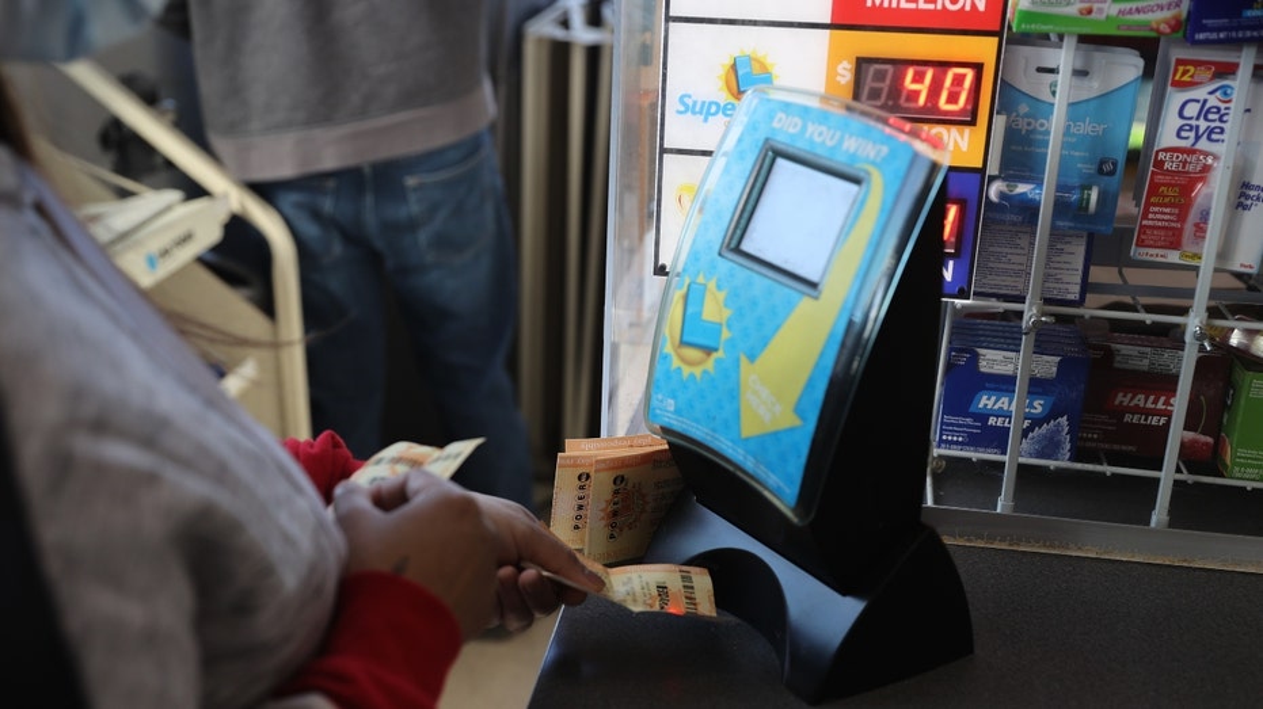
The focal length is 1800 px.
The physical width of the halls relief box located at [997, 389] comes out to 8.6 cm.
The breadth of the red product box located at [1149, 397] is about 8.2 cm.
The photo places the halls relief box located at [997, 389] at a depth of 107.1 cm.
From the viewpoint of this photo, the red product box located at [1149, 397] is 106.1 cm away.
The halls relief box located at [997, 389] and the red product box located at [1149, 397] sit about 8.8 cm from each other.
